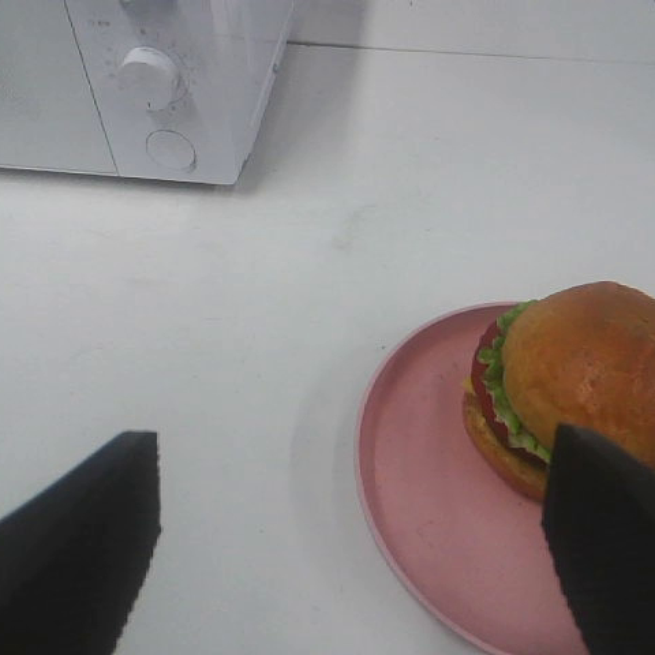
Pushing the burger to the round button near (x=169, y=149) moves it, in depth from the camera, farther
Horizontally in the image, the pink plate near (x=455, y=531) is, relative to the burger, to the left.
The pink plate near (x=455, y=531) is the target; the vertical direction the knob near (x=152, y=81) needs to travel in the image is down.
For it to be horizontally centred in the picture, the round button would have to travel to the right.
